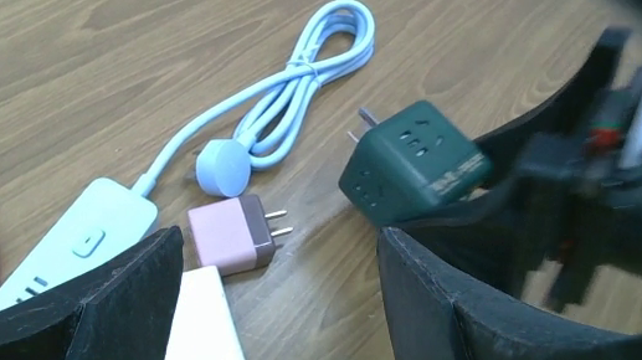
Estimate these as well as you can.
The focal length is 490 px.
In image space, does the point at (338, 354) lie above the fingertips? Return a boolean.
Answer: False
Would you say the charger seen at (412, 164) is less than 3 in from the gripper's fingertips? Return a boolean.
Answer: False
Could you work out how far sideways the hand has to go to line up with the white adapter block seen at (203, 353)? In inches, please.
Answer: Left: 1.7 in
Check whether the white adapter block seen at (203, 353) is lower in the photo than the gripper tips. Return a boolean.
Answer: True
